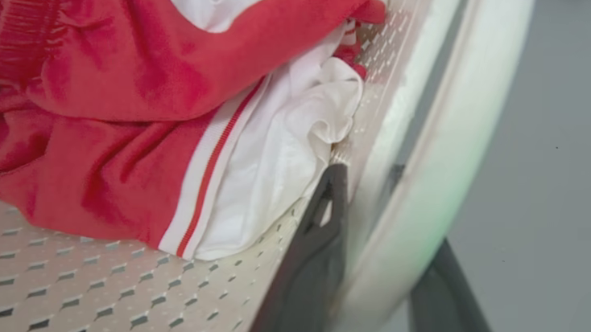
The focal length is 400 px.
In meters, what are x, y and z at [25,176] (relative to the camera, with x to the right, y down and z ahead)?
(-0.126, 0.005, 0.206)

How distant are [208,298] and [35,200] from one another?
0.303 feet

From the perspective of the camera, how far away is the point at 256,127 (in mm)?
192

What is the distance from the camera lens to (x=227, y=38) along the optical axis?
175 mm

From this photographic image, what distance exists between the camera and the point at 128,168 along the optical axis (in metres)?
0.197

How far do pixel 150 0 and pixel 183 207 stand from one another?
9.4 centimetres

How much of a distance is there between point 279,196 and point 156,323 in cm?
7.0

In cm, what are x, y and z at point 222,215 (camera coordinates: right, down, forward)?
(-3.4, 2.3, 19.7)

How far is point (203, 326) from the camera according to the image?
0.169m

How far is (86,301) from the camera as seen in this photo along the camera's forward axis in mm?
176

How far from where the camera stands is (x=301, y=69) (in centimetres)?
18.6

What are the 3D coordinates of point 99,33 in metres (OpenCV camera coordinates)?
(-0.084, -0.058, 0.185)

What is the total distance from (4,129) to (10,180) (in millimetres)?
29

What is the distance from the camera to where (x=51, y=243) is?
7.99 inches

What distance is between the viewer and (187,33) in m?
0.182

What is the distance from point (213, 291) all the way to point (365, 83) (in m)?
0.116

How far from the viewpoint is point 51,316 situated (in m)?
0.166

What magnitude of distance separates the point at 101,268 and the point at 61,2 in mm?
118
